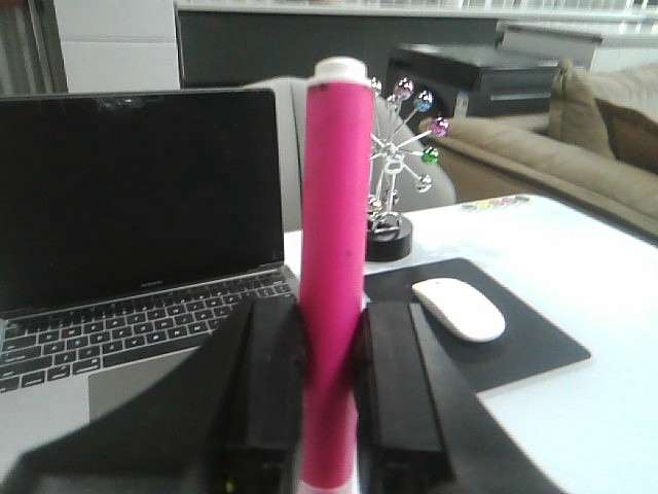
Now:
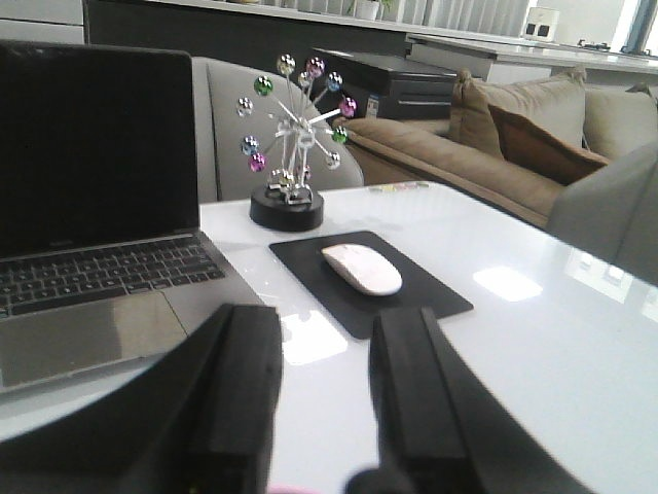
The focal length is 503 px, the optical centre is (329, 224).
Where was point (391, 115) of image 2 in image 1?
[482, 113]
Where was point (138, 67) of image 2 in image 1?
[220, 105]
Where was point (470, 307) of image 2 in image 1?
[586, 355]
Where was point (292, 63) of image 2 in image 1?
[378, 87]
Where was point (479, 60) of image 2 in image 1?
[581, 45]
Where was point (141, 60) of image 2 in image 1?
[222, 97]
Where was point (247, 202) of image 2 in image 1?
hidden
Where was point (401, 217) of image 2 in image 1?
[499, 240]
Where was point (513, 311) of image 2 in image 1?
[640, 361]
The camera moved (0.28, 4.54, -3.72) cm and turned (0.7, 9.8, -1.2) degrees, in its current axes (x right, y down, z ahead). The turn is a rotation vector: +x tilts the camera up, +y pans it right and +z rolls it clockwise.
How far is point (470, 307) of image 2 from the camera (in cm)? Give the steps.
Match in image 1: (586, 355)
Lens distortion: small
With the camera's turn undone = (586, 355) rotated by (-0.7, -9.8, 1.2) degrees = (483, 357)
Shift in y = 357 - 307 = 50 px
Pixels from centre = 357 - 224 = 133 px
Depth = (focal length * move down - pixels from centre * move ahead) / shift = (503 * 4.54 - 133 * (-3.72)) / 50 = (2283.62 - (-494.76)) / 50 = 2778.38 / 50 = 55.6 cm
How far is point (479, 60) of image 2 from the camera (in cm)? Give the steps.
Match in image 1: (581, 45)
Lens distortion: small
With the camera's turn undone = (581, 45) rotated by (-0.7, -9.8, 1.2) degrees = (483, 68)
Shift in y = 68 - 60 = 8 px, too small to triangulate
Estimated depth ≈ 220.4 cm
